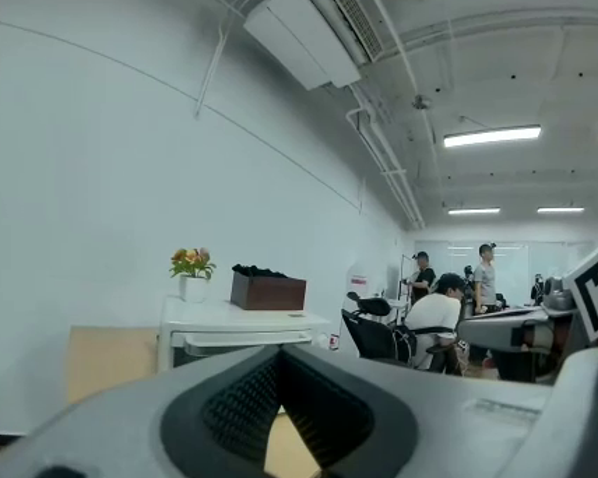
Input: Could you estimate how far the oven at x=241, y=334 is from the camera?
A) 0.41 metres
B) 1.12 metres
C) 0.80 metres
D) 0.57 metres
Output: A
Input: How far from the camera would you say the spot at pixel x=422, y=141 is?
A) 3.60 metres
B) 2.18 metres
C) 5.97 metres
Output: A
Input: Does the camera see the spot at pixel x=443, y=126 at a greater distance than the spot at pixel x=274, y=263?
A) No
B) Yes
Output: B
